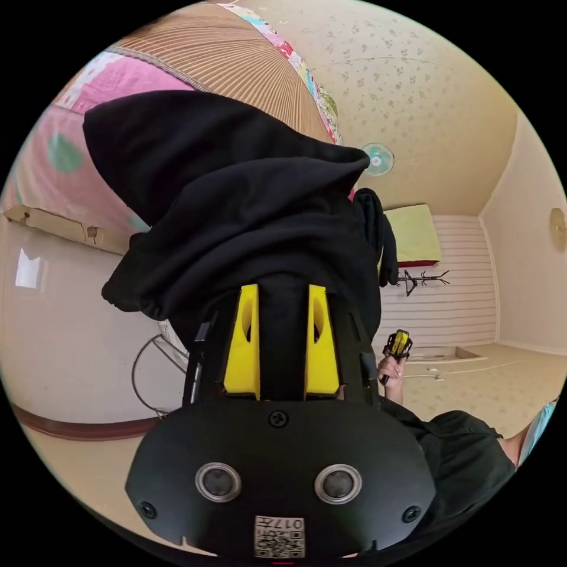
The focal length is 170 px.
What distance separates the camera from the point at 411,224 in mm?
2048

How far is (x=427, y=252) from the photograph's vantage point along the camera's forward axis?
6.293 feet

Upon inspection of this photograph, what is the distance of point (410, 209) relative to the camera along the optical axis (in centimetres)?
204.6

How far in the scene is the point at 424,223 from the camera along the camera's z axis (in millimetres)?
1930

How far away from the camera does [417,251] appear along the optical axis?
78.98 inches

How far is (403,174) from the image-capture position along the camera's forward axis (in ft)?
5.05

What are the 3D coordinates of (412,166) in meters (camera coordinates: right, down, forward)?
(1.566, -1.528, 1.361)

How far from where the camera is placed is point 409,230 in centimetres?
206.9

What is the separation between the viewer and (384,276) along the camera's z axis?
869 mm

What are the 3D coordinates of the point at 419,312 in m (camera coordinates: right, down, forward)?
(2.138, 0.367, 2.161)

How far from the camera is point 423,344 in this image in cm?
206.4
